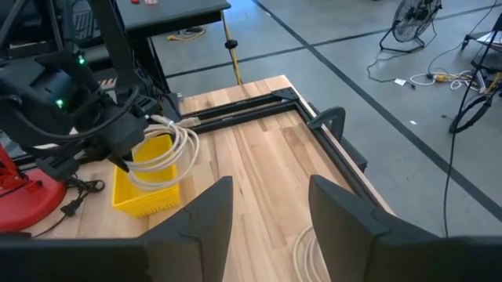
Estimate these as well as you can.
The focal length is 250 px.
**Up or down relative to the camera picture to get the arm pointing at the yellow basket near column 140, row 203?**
Down from the camera's view.

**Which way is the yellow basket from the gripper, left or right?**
Left, I think.

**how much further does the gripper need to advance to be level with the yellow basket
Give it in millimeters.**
285 millimeters along the approach axis.

